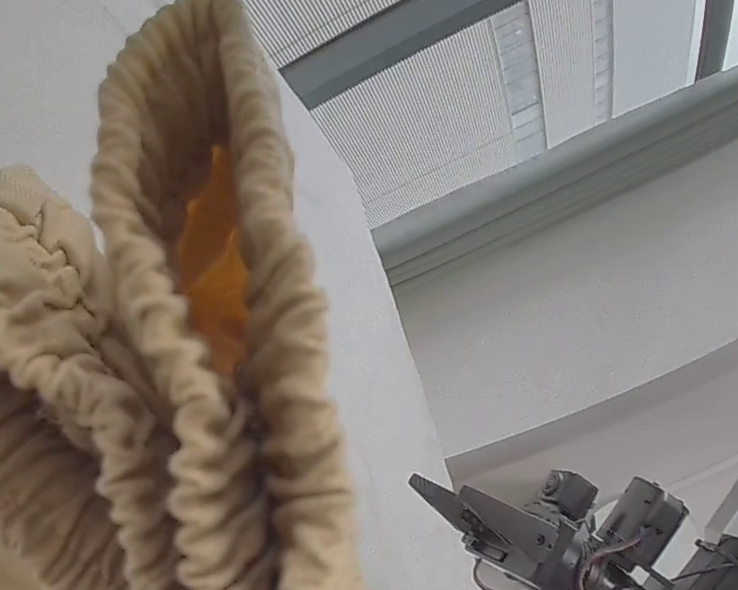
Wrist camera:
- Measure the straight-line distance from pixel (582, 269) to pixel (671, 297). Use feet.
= 1.2
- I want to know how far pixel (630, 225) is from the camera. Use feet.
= 6.6
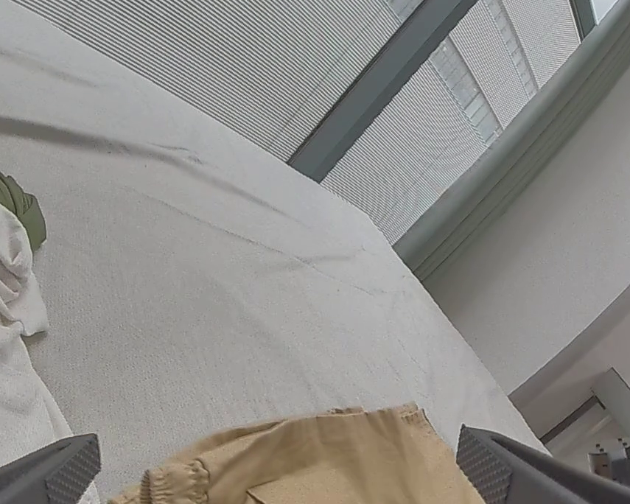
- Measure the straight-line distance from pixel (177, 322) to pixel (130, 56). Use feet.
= 3.3
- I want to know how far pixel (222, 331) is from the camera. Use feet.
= 1.2
